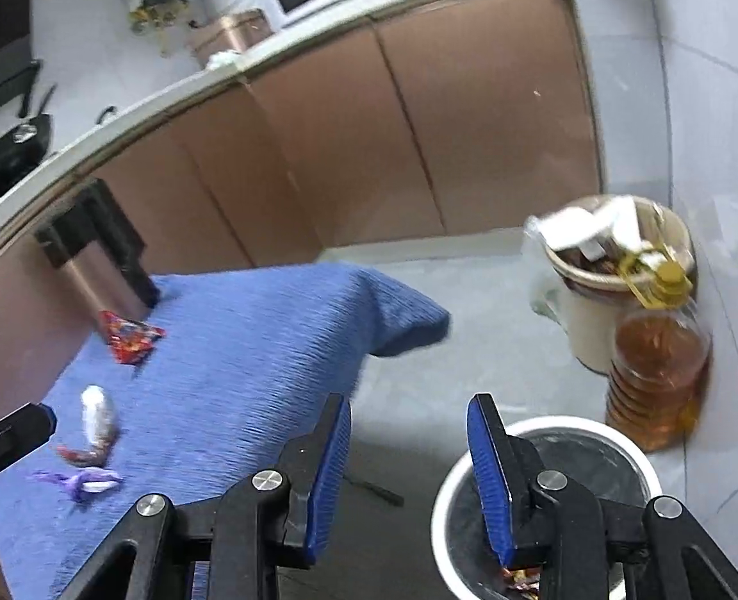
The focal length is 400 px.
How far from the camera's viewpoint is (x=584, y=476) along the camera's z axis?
403 mm

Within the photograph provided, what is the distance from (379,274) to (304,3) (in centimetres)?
143.9

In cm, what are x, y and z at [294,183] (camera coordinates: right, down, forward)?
(-24.5, -37.5, 122.4)

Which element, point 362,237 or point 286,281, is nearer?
point 286,281

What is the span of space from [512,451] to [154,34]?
1895 millimetres

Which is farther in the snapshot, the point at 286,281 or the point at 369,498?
the point at 369,498

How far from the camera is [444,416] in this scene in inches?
31.09

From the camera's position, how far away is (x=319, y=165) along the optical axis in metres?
1.14

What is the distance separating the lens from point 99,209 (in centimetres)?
51.0

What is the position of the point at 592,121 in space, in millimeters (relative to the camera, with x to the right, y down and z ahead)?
(507, -419, 741)

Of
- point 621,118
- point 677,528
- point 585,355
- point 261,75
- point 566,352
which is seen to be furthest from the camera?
point 261,75

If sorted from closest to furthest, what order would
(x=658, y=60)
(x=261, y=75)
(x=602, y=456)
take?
(x=602, y=456) → (x=658, y=60) → (x=261, y=75)

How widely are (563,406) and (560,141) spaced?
611 mm

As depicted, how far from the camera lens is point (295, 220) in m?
1.25

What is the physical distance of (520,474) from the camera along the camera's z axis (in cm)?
7.6

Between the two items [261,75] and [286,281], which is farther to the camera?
[261,75]

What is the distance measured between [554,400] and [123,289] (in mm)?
818

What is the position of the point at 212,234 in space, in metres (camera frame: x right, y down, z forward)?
(-0.418, -0.171, 0.984)

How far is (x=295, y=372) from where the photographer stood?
0.34m

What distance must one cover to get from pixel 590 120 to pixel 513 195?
297mm

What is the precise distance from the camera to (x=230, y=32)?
1.16m

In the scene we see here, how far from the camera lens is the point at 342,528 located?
26.32 inches

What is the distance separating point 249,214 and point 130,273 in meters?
0.55
